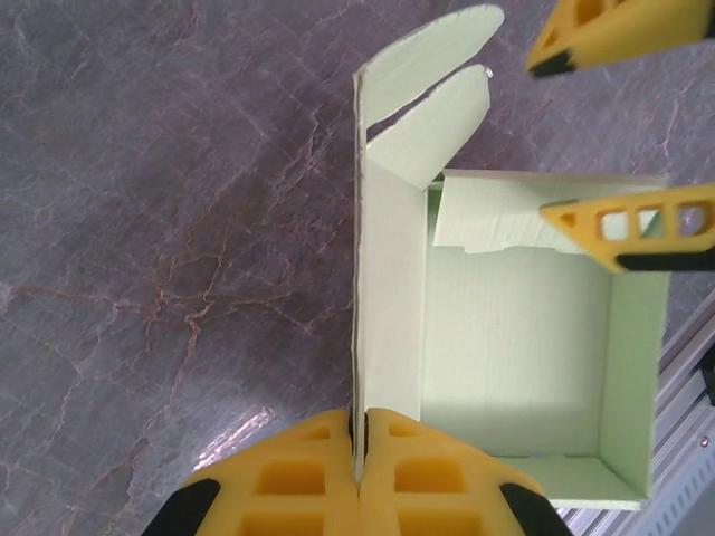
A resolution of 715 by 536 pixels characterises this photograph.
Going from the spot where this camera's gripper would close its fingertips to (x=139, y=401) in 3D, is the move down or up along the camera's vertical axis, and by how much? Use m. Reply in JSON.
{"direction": "down", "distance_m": 0.022}

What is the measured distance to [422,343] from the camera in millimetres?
229

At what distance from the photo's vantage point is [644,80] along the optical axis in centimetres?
29.2

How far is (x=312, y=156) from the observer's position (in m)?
0.20

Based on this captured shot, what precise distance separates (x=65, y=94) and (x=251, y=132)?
6.9 centimetres

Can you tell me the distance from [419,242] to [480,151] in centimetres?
7.6

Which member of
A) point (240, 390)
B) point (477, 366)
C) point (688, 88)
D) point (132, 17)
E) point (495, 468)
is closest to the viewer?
point (495, 468)

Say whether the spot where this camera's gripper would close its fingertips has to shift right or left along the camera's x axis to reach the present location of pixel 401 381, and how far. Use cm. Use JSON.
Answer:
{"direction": "right", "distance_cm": 2.1}

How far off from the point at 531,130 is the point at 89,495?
0.29m

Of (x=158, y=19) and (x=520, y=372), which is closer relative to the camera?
(x=158, y=19)

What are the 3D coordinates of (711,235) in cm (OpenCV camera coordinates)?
(10.4, -1.0, 12.6)

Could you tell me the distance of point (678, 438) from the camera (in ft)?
1.20

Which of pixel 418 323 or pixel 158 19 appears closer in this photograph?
pixel 158 19

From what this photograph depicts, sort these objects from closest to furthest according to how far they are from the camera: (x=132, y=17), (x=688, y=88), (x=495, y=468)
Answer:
(x=495, y=468) → (x=132, y=17) → (x=688, y=88)

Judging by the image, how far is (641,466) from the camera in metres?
0.21

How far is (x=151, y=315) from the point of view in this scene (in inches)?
7.20

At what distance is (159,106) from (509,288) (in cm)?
18.4

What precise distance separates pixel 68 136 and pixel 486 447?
242 mm

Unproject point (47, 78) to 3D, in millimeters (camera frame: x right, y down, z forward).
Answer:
(-110, -69, 158)

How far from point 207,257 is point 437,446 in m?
0.14

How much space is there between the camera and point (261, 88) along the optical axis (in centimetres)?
19.0

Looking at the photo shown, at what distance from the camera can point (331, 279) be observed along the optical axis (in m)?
0.22

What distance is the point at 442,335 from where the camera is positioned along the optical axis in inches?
9.09

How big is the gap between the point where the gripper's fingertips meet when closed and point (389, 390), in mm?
95

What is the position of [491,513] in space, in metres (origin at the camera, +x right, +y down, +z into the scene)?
(0.018, 0.031, 0.055)

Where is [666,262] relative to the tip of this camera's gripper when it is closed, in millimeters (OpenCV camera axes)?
(98, -37, 43)
